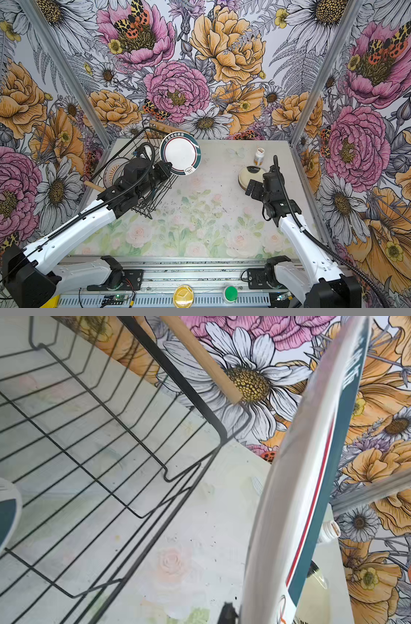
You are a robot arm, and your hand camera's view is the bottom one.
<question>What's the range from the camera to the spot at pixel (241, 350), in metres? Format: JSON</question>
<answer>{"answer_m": 0.469}</answer>
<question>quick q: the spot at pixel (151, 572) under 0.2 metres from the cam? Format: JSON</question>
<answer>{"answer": false}</answer>
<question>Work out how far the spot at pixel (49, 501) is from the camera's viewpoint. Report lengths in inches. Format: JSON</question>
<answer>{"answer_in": 13.5}</answer>
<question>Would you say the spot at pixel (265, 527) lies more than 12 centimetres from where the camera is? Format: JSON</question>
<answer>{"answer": false}</answer>
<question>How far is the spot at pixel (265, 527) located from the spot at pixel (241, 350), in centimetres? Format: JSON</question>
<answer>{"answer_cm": 46.3}</answer>
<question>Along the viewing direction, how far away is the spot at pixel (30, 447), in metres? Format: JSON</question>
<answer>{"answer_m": 0.358}</answer>
